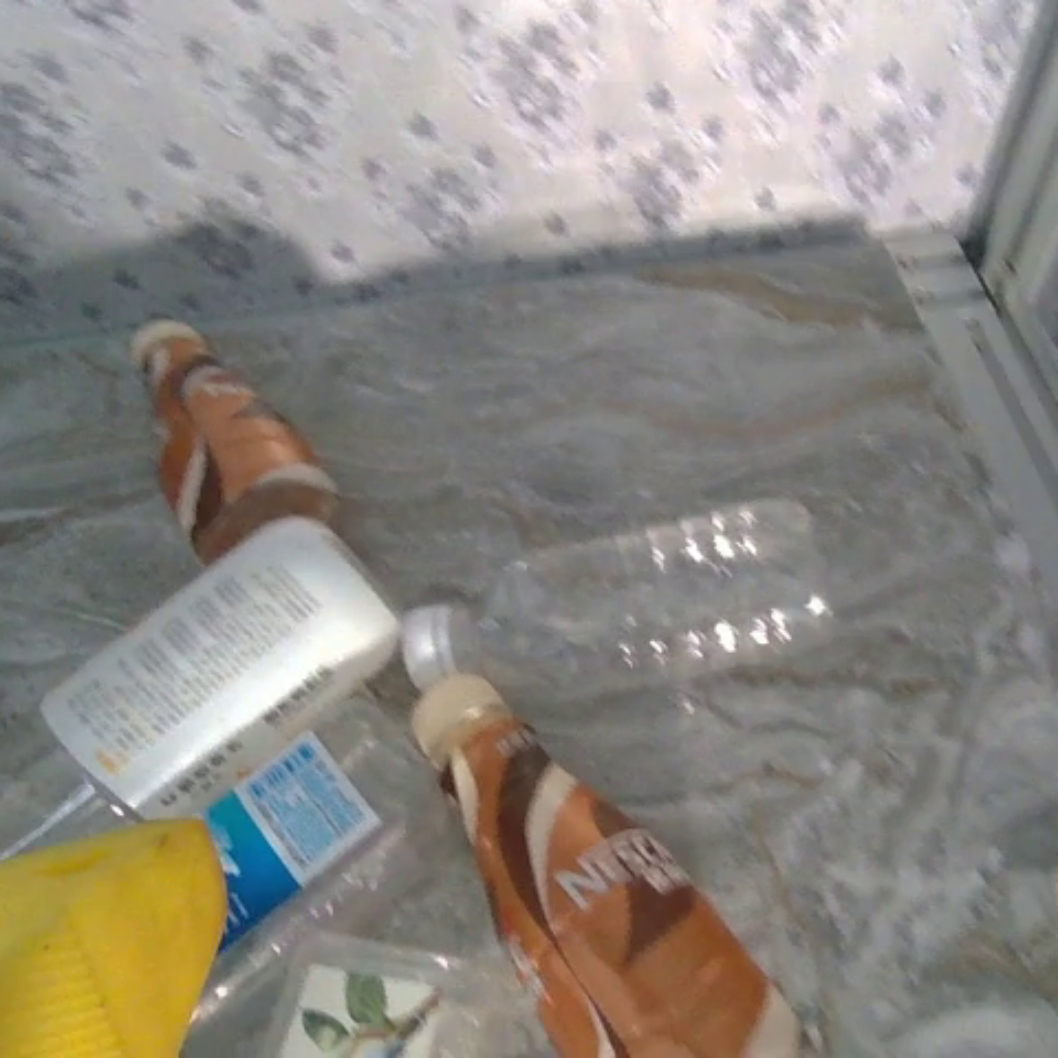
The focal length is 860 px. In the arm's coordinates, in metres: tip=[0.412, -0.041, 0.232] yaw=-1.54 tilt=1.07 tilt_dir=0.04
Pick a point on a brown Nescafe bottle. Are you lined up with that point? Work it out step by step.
Brown Nescafe bottle: at (635, 964)
Spot straight below the gripper: (666, 1023)
Offset right in the picture ≈ -0.008 m
Offset up in the picture ≈ 0.014 m
Picture right, in the arm's axes = (cos(yaw), sin(yaw)) = (cos(-1.54), sin(-1.54)) = (0.031, -1.000)
Picture up, in the arm's axes = (-sin(yaw), cos(yaw)) = (1.000, 0.031)
Move = offset right * picture right + offset up * picture up = -0.008 * (0.031, -1.000) + 0.014 * (1.000, 0.031) = (0.014, 0.008) m
Goal = tip + move = (0.412, -0.041) + (0.014, 0.008) = (0.426, -0.033) m
Length of the move = sqrt(0.014^2 + 0.008^2) = 0.016 m
Lined up (within 0.02 m)? 0.016 < 0.02, so yes
